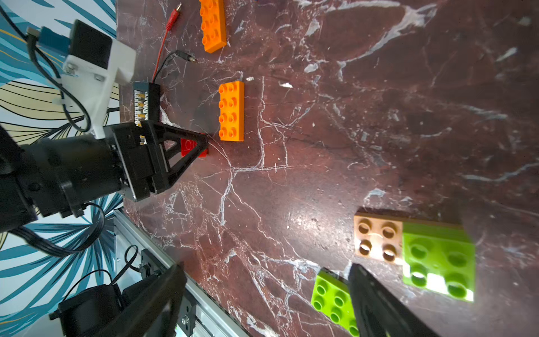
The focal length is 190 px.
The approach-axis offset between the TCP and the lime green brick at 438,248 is 0.6 inches.
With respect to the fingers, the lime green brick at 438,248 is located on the right.
